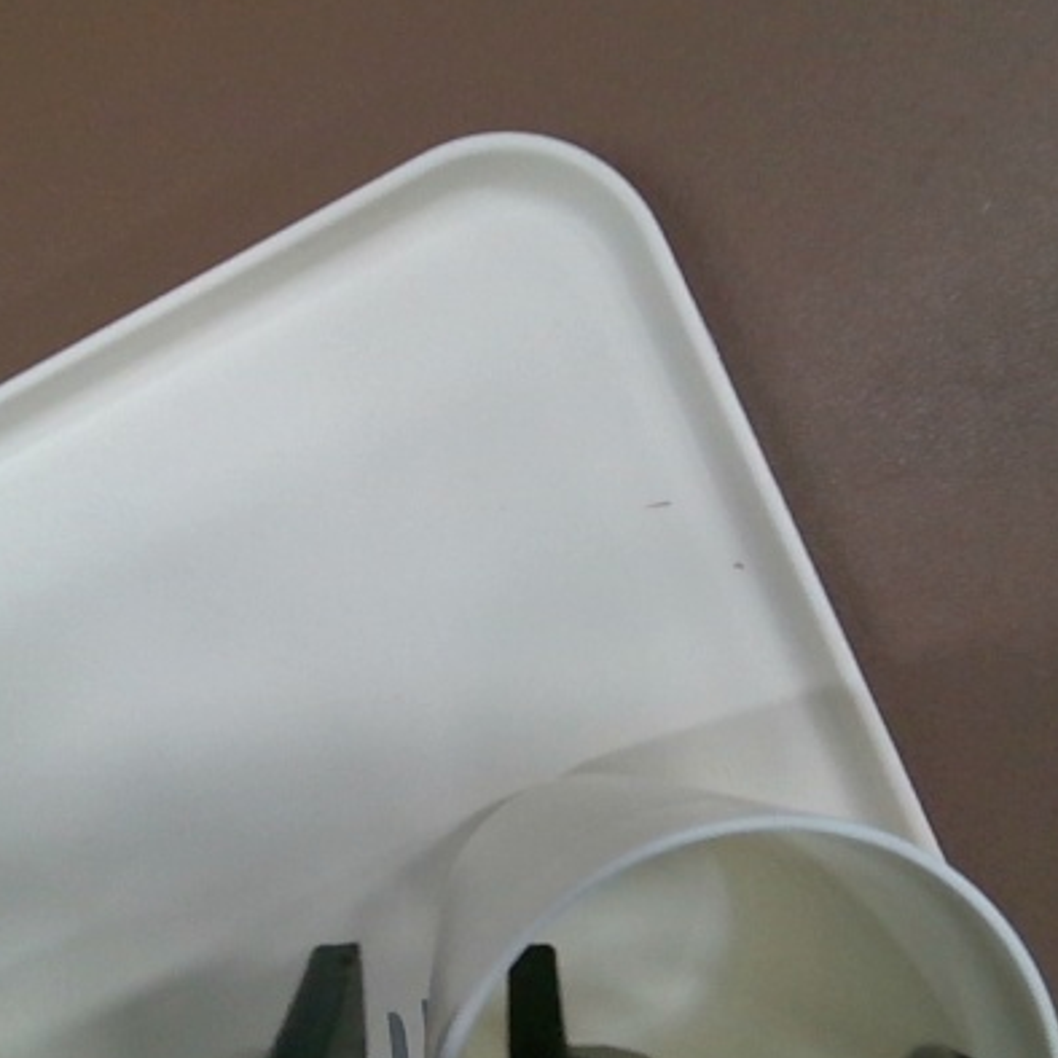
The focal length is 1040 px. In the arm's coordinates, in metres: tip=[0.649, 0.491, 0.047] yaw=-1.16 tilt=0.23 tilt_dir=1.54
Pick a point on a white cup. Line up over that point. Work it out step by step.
White cup: pixel (745, 941)
Where the gripper would land: (428, 999)
Error right in the image ~ 0.050 m
Error up in the image ~ 0.000 m
Image right, in the arm's axes = (cos(yaw), sin(yaw)) = (cos(-1.16), sin(-1.16)) = (0.399, -0.917)
Image up, in the arm's axes = (-sin(yaw), cos(yaw)) = (0.917, 0.399)
Move = error right * image right + error up * image up = 0.050 * (0.399, -0.917) + 0.000 * (0.917, 0.399) = (0.020, -0.046) m
New position = tip + move = (0.649, 0.491) + (0.020, -0.046) = (0.669, 0.445) m
Length of the move = sqrt(0.020**2 + (-0.046)**2) = 0.050 m
Lined up already (within 0.02 m)? 0.050 >= 0.02, so no
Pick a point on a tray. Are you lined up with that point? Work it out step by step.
Tray: pixel (124, 691)
Where the gripper would land: (428, 999)
Error right in the image ~ -0.076 m
Error up in the image ~ 0.045 m
Image right, in the arm's axes = (cos(yaw), sin(yaw)) = (cos(-1.16), sin(-1.16)) = (0.399, -0.917)
Image up, in the arm's axes = (-sin(yaw), cos(yaw)) = (0.917, 0.399)
Move = error right * image right + error up * image up = -0.076 * (0.399, -0.917) + 0.045 * (0.917, 0.399) = (0.011, 0.088) m
New position = tip + move = (0.649, 0.491) + (0.011, 0.088) = (0.660, 0.579) m
Length of the move = sqrt(0.011**2 + 0.088**2) = 0.089 m
Lined up (within 0.02 m)? 0.089 >= 0.02, so no
